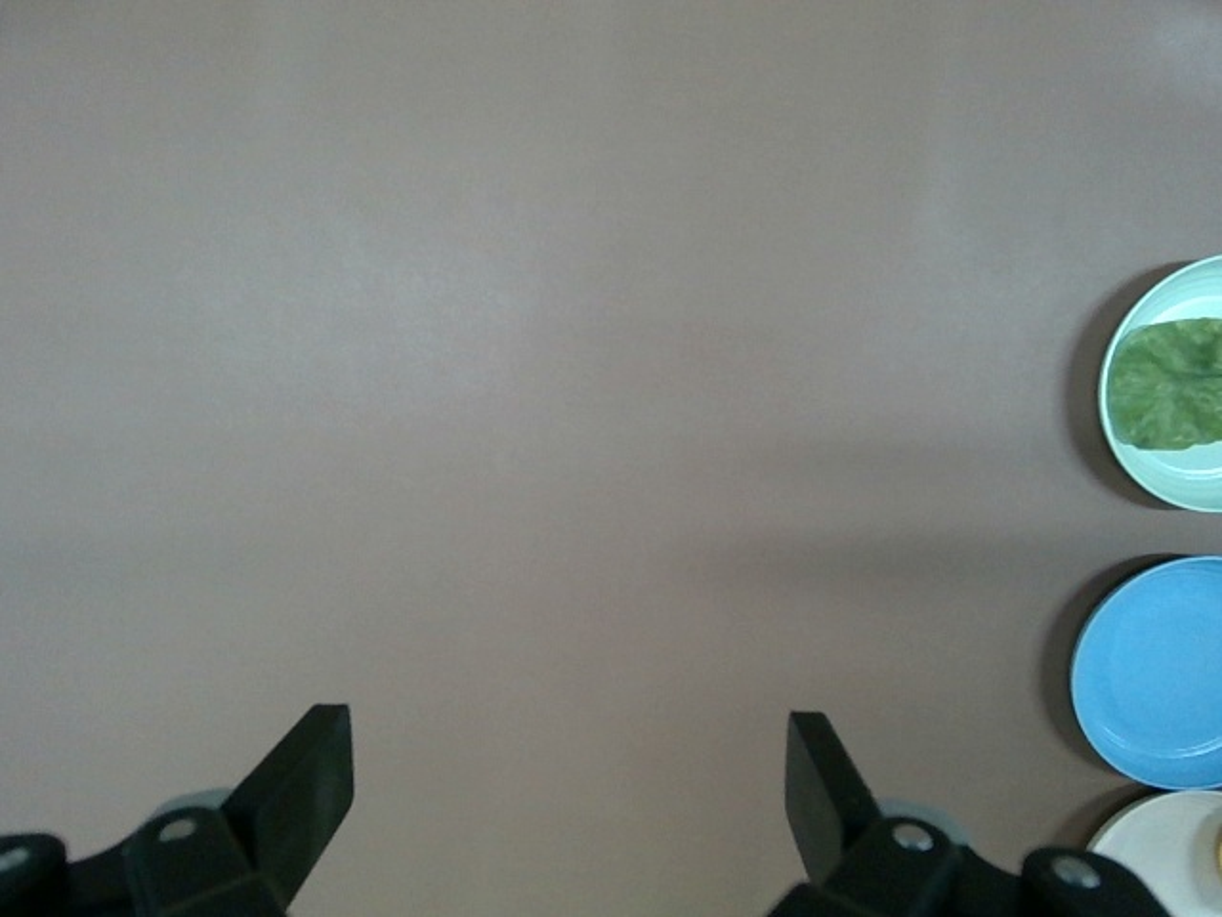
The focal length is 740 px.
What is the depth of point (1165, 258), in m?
0.575
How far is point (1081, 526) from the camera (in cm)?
60.3
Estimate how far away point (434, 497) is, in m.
0.611
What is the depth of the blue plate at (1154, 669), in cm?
62.0
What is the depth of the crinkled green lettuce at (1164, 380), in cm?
58.7
